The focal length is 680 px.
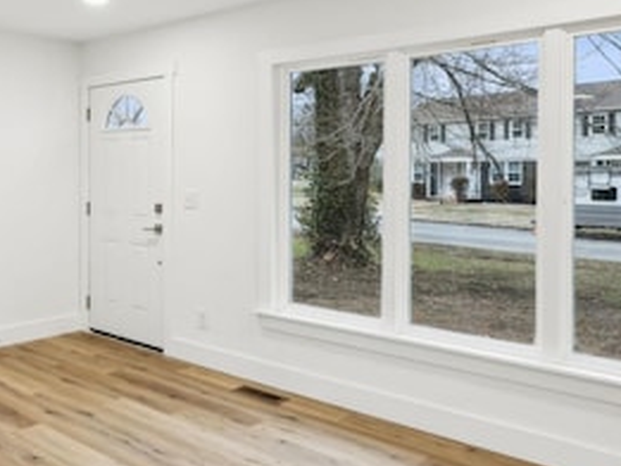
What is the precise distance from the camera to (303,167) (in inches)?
176

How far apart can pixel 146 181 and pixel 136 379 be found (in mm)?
1518

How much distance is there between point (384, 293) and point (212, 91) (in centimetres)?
177

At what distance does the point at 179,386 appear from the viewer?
4344 millimetres

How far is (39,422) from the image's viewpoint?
355 cm

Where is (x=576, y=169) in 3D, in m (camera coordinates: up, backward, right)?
(0.31, -3.56, 1.18)

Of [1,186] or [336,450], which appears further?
[1,186]

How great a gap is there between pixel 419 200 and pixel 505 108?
647 mm

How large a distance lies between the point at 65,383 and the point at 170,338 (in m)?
0.93

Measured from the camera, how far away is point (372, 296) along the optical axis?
13.9 ft

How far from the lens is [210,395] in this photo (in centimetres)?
422

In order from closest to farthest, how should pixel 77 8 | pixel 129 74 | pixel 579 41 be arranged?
pixel 579 41 → pixel 77 8 → pixel 129 74

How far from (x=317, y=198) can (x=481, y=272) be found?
1060 mm

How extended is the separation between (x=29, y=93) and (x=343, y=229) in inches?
107

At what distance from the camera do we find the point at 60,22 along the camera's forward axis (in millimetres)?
4646

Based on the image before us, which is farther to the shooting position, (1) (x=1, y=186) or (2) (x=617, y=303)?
(1) (x=1, y=186)

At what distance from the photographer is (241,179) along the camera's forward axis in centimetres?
454

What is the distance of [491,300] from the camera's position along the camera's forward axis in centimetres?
390

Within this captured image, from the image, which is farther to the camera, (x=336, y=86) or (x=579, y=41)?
(x=336, y=86)

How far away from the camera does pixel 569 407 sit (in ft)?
11.6

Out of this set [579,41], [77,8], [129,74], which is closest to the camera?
[579,41]

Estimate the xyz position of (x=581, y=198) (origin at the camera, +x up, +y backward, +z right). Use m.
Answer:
(0.17, -3.58, 1.20)

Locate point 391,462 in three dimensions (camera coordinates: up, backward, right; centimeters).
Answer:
(-108, -348, 34)
